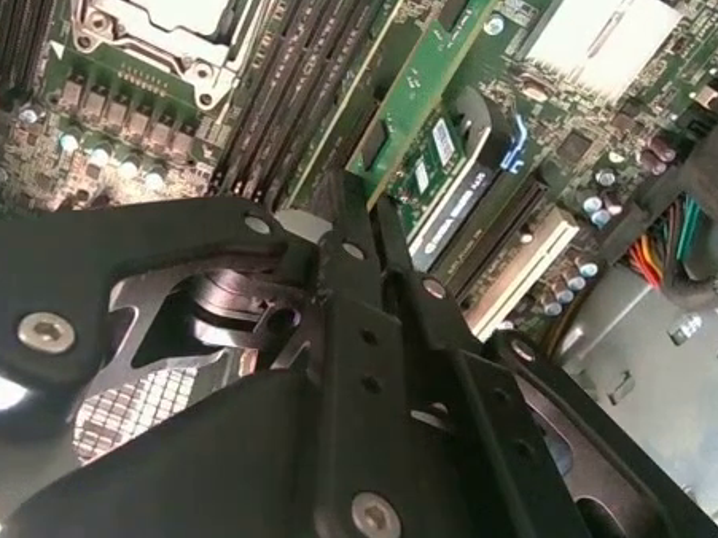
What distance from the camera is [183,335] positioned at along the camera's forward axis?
0.110 metres

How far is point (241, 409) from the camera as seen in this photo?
0.081m

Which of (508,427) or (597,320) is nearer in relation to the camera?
(508,427)

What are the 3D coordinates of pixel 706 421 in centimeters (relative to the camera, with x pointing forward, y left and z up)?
(24.0, -12.6, -5.5)

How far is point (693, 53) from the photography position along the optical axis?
0.261 metres

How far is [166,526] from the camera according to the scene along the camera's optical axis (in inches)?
2.48

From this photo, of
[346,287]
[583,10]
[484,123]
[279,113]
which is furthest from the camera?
[279,113]

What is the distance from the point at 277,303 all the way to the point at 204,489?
53 mm

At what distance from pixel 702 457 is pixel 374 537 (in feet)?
0.693

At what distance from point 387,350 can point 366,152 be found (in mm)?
91

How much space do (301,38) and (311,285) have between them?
0.543 ft

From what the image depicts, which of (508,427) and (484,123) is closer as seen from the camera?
(508,427)

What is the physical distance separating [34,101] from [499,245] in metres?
0.223

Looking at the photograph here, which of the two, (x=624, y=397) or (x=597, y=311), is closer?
(x=624, y=397)

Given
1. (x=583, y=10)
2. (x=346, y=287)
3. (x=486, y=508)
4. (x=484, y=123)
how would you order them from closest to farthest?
(x=486, y=508), (x=346, y=287), (x=484, y=123), (x=583, y=10)

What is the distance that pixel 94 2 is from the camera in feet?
0.787

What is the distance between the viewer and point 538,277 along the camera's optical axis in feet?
1.052

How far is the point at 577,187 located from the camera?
295 mm

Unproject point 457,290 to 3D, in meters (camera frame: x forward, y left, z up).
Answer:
(0.317, -0.048, -0.010)

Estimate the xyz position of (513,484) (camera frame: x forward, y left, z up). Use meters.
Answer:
(0.081, -0.019, -0.027)

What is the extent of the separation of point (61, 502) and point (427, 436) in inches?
2.10

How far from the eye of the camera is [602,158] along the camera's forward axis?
0.942 feet

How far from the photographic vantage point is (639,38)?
24.7cm
